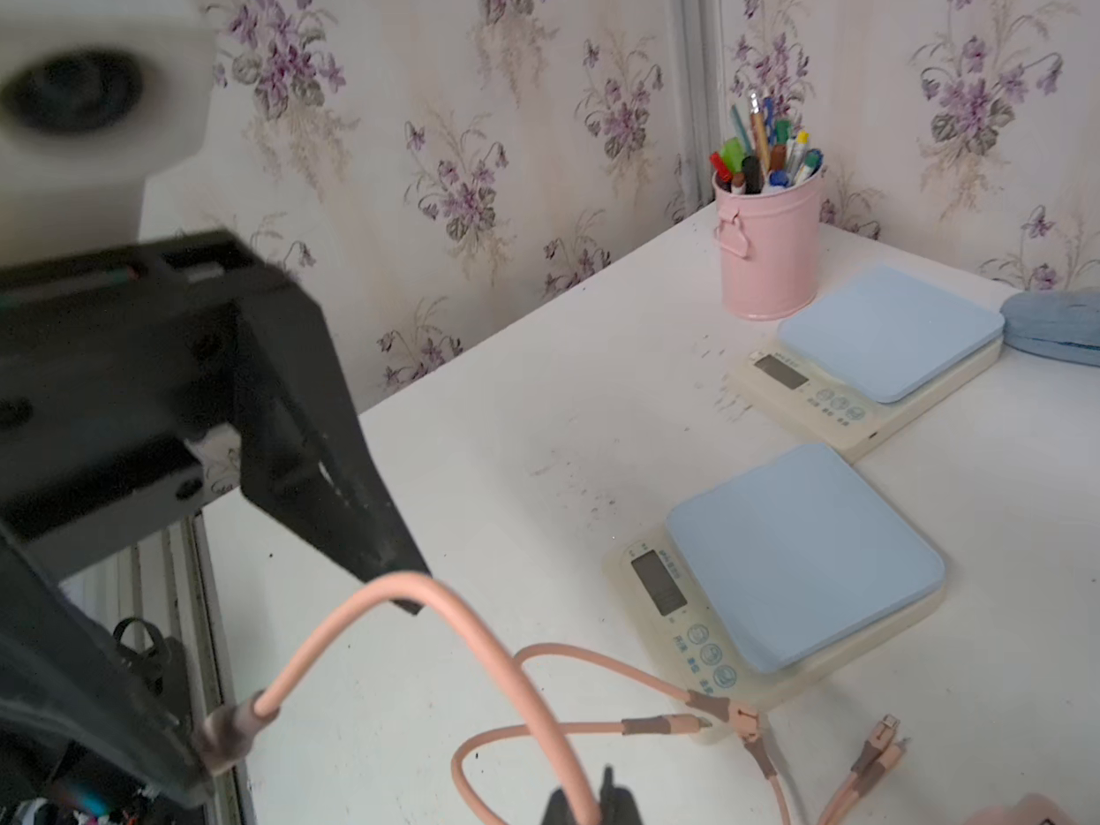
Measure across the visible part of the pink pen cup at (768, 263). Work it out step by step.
Physical size ≈ 10.7 cm
Edge pixels: (767, 319), (770, 193)
Size in the image = √((770 - 767)² + (319 - 193)²) = 126 px
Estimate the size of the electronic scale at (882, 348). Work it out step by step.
Physical size ≈ 17.8 cm
Edge pixels: (777, 420), (957, 295)
Size in the image = √((957 - 777)² + (420 - 295)²) = 219 px
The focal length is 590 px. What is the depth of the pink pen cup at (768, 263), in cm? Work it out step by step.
Distance from the camera = focal length × physical size / size in the image = 590 × 10.7 / 126 = 50.1 cm
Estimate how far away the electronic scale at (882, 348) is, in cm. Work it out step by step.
Distance from the camera = focal length × physical size / size in the image = 590 × 17.8 / 219 = 48.0 cm
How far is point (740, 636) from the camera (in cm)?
33.7
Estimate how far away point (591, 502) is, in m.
0.475
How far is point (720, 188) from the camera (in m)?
0.522
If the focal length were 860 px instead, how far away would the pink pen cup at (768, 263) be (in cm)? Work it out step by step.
Distance from the camera = focal length × physical size / size in the image = 860 × 10.7 / 126 = 73.0 cm
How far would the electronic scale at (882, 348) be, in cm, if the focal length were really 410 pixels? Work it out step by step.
Distance from the camera = focal length × physical size / size in the image = 410 × 17.8 / 219 = 33.3 cm
